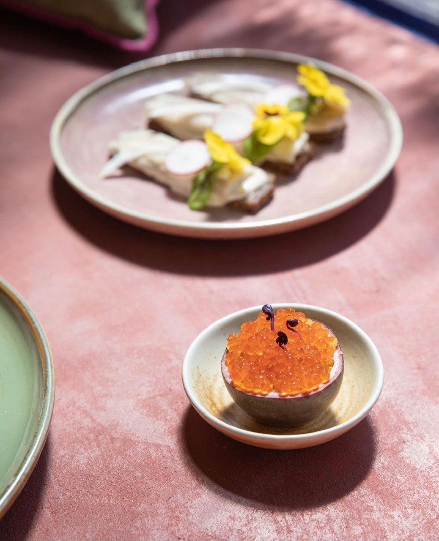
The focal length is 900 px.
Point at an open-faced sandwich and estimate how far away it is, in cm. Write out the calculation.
Position in the image: (193, 168)
Opposite edges: (110, 144), (273, 191)
Size in the image = √((273 - 110)² + (191 - 144)²) = 170 px
Actual size ≈ 10.0 cm
Depth = focal length · actual size / size in the image = 900 · 10.0 / 170 = 52.9 cm
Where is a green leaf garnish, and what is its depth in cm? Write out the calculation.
Position in the image: (203, 186)
Opposite edges: (192, 209), (215, 161)
Size in the image = √((215 - 192)² + (209 - 161)²) = 53 px
Actual size ≈ 3.1 cm
Depth = focal length · actual size / size in the image = 900 · 3.1 / 53 = 52.6 cm
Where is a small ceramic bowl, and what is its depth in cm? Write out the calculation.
Position in the image: (288, 437)
Opposite edges: (184, 383), (382, 382)
Size in the image = √((382 - 184)² + (383 - 382)²) = 198 px
Actual size ≈ 9.0 cm
Depth = focal length · actual size / size in the image = 900 · 9.0 / 198 = 40.9 cm
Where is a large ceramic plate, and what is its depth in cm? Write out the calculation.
Position in the image: (172, 214)
Opposite edges: (50, 140), (397, 154)
Size in the image = √((397 - 50)² + (154 - 140)²) = 347 px
Actual size ≈ 22.0 cm
Depth = focal length · actual size / size in the image = 900 · 22.0 / 347 = 57.1 cm
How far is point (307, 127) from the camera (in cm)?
57.4
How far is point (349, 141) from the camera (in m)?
0.58
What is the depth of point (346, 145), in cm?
57.6
